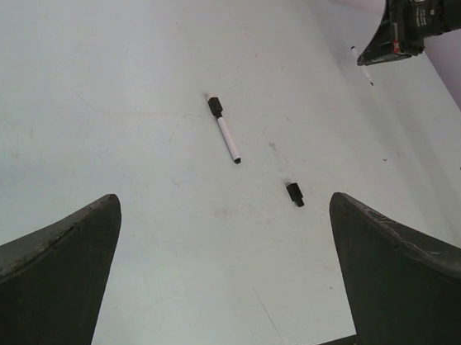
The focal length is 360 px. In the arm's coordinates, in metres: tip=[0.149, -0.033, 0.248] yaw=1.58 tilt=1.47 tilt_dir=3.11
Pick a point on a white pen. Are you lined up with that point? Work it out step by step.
White pen: at (215, 106)
Spot straight below the gripper: (123, 306)
Offset right in the picture ≈ 0.082 m
Offset up in the picture ≈ 0.270 m
Picture right, in the arm's axes = (cos(yaw), sin(yaw)) = (cos(1.58), sin(1.58)) = (-0.009, 1.000)
Picture up, in the arm's axes = (-sin(yaw), cos(yaw)) = (-1.000, -0.009)
Move = offset right × picture right + offset up × picture up = 0.082 × (-0.009, 1.000) + 0.270 × (-1.000, -0.009) = (-0.271, 0.080) m
Target = tip + move = (0.149, -0.033) + (-0.271, 0.080) = (-0.122, 0.047) m
Distance to move = √((-0.271)² + 0.080²) = 0.283 m
Lined up (within 0.02 m)? 0.283 ≥ 0.02, so no
